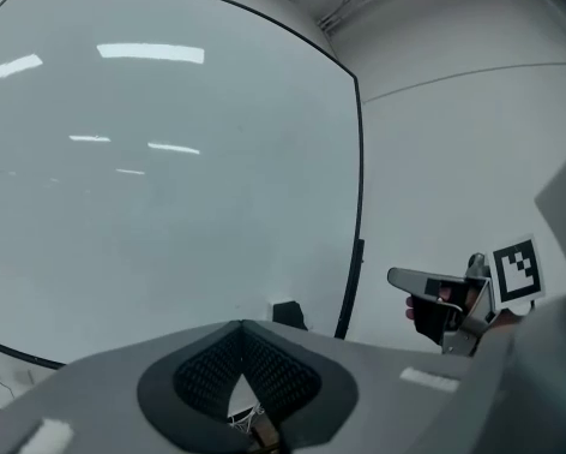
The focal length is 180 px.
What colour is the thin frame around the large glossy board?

Black

depth check: the point at (290, 315) vs the surface at (240, 284), which is farther

That would be the point at (290, 315).

So how far away from us is the surface at (361, 178) in this picture (cm)? No need to be exact.

Roughly 52 cm from the viewpoint.

Which object, the surface at (263, 196) or the surface at (336, 108), has more distance to the camera?

I think the surface at (336, 108).

The surface at (206, 207) is it farther from camera than the surface at (271, 127)?

No

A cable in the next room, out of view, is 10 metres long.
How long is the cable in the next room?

The cable is 10 metres long.

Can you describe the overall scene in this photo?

A wide-angle camera looks over a gripper toward a large, glossy board with a dark frame, set in a room with pale walls. Several bright lights reflect off the board. On the right, a hand appears to be holding another device.

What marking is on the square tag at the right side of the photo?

It has a blocky black-and-white pattern, like a fiducial marker.

